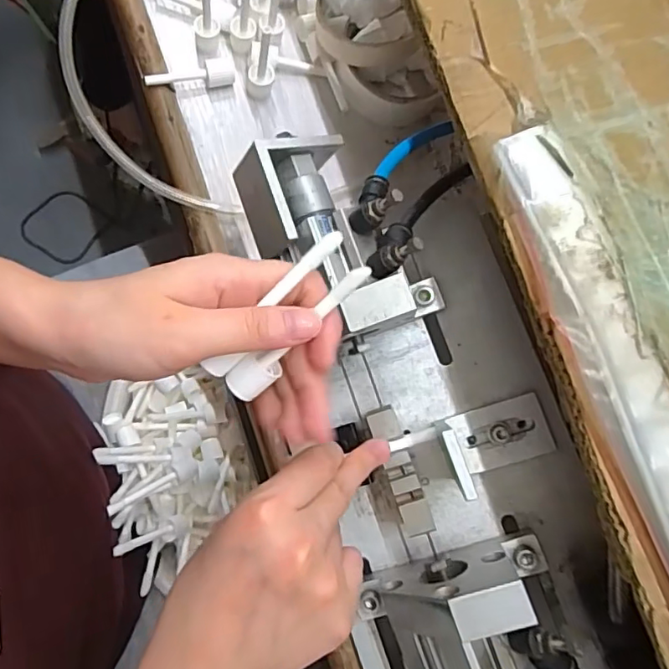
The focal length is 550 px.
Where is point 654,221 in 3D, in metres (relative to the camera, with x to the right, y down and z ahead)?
(0.151, -0.055, 0.280)

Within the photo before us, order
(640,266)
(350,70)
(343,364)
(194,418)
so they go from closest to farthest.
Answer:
(640,266), (343,364), (350,70), (194,418)

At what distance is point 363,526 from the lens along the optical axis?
344 mm

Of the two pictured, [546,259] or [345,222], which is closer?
[546,259]

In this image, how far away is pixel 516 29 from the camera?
0.952 ft

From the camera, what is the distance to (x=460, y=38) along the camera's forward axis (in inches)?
11.22

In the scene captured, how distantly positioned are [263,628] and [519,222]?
0.209m

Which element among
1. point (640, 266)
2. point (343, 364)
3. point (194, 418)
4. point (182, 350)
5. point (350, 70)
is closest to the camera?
point (182, 350)

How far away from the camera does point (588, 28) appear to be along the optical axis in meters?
0.297

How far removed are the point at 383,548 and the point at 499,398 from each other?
0.115 meters

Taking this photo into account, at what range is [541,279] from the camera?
25.5cm

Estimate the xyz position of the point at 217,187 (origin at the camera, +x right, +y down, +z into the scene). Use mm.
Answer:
(-85, -105, 383)

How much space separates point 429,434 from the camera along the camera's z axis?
311 mm

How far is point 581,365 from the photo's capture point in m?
0.245

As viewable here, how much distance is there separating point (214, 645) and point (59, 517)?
5.44 inches

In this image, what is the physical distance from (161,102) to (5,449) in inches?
10.30

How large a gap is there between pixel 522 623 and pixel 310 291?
0.596ft

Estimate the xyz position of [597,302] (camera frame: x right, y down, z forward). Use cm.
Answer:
(11.2, -1.4, 25.0)

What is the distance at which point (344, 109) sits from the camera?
41.2cm

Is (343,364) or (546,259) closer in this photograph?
(546,259)

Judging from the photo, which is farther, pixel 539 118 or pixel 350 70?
pixel 350 70

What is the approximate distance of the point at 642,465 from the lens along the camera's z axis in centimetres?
24.2

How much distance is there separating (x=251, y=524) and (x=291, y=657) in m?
0.057
